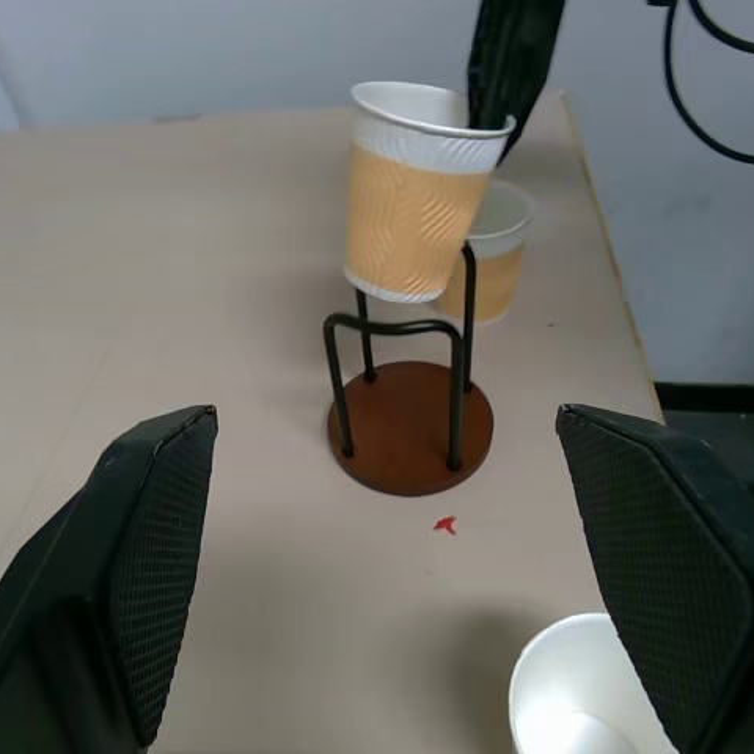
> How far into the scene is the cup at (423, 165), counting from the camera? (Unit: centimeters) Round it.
27 centimeters
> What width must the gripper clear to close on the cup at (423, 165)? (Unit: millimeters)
64 millimeters
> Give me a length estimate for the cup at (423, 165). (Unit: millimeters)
105 millimeters
